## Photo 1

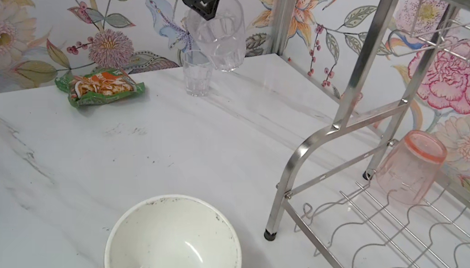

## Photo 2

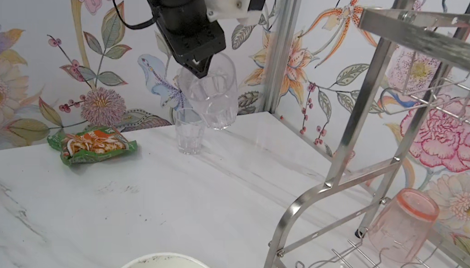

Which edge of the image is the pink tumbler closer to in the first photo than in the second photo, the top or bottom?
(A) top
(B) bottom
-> (A)
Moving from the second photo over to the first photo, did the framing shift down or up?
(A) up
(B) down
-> (B)
